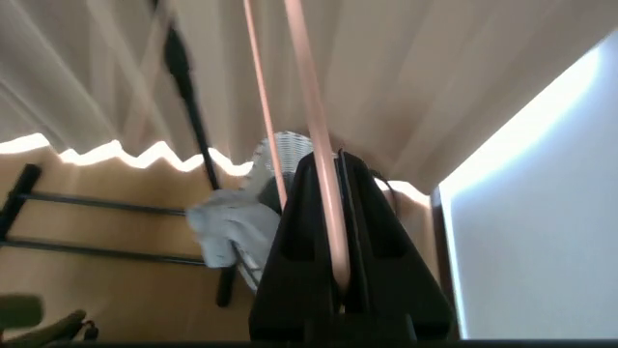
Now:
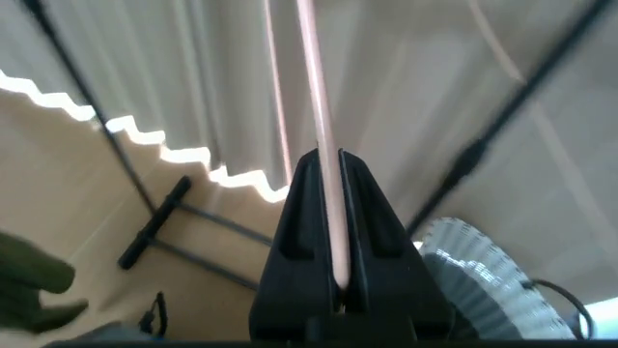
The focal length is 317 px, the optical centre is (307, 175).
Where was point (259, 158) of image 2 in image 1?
[106, 123]
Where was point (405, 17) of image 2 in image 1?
out of view
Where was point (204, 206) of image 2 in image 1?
[62, 190]
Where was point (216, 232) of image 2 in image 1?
[83, 214]
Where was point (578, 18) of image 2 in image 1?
out of view
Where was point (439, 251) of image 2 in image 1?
hidden
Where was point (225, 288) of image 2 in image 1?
[104, 267]
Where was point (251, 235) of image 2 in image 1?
[123, 206]
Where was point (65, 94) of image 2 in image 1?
out of view
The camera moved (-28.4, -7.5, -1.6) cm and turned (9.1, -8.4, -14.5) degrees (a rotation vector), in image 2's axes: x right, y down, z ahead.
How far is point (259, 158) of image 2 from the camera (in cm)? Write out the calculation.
Match in image 1: (106, 123)
Lens distortion: small
Without the rotation = (106, 123) rotated by (-9.1, 8.4, 14.5) degrees = (180, 137)
Shift in x = 180 - 259 = -79 px
Pixels from centre = 180 - 307 = -127 px
Depth = (focal length × move right - pixels from centre × move ahead) / shift = (317 × (-28.4) - (-127) × (-1.6)) / (-79) = (-9002.8 - 203.2) / (-79) = -9206 / (-79) = 116.5 cm
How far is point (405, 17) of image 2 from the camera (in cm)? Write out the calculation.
Match in image 1: out of view, so can't triangulate
Depth ≈ 59.4 cm
